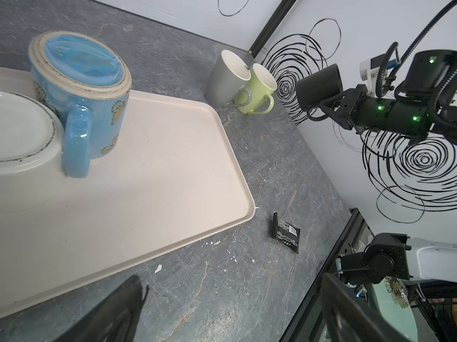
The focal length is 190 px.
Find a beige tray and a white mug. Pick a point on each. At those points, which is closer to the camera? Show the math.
Beige tray: pixel (165, 191), depth ≈ 30.5 cm
White mug: pixel (12, 176), depth ≈ 15.6 cm
Depths: 15.6 < 30.5
Closer to the camera: white mug
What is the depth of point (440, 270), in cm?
32.6
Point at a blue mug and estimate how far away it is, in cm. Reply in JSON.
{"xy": [81, 75], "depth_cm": 18.5}
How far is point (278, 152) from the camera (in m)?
0.57
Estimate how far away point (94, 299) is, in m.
0.21
